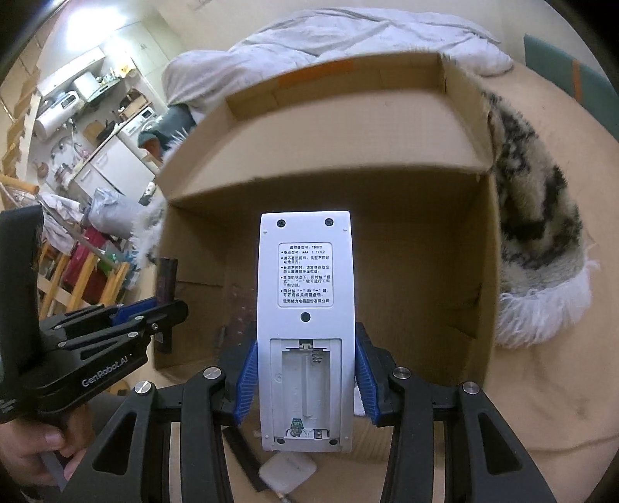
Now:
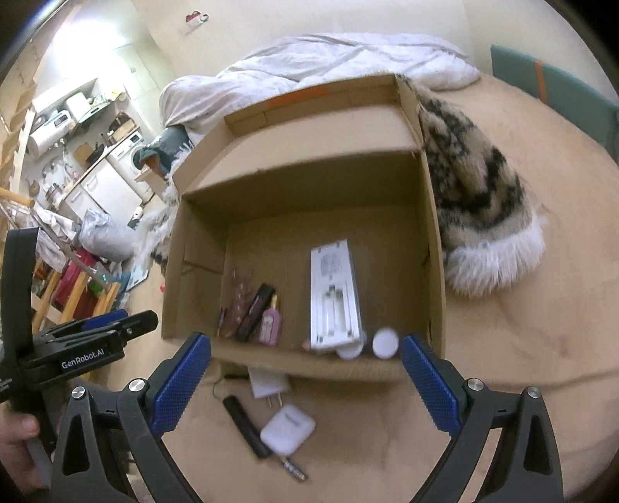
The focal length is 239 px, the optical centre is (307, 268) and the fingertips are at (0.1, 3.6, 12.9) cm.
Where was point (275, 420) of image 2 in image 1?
[275, 461]
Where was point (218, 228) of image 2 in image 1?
[217, 236]
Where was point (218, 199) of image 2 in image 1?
[214, 203]
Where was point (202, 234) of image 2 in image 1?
[195, 246]
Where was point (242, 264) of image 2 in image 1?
[244, 280]
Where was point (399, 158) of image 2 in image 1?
[455, 176]
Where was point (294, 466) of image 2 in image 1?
[291, 502]
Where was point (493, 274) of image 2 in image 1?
[536, 331]
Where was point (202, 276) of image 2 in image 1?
[198, 293]
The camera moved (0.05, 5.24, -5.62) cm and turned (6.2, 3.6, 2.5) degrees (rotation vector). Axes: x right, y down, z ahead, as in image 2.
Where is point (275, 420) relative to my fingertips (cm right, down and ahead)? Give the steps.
Match in image 1: (275, 461)
Lens distortion: too large to triangulate
Estimated depth ≈ 19.5 cm
Right of the camera ≈ -3.2 cm
Down from the camera ≈ 14.7 cm
From the fingertips = (right, down, depth) - fingertips = (-3.2, 14.7, 19.5) - (0.1, 3.6, 12.9) = (-3.3, 11.1, 6.6) cm
Would closing now pinch that exact spot? no
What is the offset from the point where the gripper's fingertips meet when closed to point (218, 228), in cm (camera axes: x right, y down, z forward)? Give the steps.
Match in image 1: (217, 236)
Lens distortion: small
Without the rotation = (217, 236) rotated by (-6.2, -3.6, -2.5) degrees = (199, 266)
Shift in y = 266 - 228 = 38 px
Pixels from centre = 266 - 268 = -2 px
Depth = (focal length · move down - pixels from centre · move ahead) / shift = (239 · 5.24 - (-2) · (-5.62)) / 38 = (1252.36 - 11.24) / 38 = 1241.12 / 38 = 32.7 cm
Right of the camera ≈ -12.9 cm
Down from the camera ≈ -5.8 cm
From the fingertips = (right, down, depth) - fingertips = (-12.9, -5.8, 32.7) - (0.1, 3.6, 12.9) = (-13.0, -9.4, 19.8) cm
Would closing now pinch that exact spot? no
